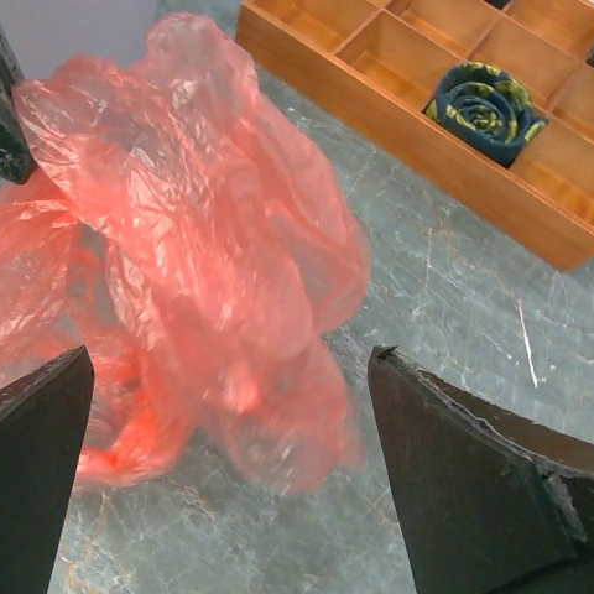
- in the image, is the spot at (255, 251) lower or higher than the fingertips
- higher
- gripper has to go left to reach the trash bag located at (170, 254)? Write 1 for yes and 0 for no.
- 1
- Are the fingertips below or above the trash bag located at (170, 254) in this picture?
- below
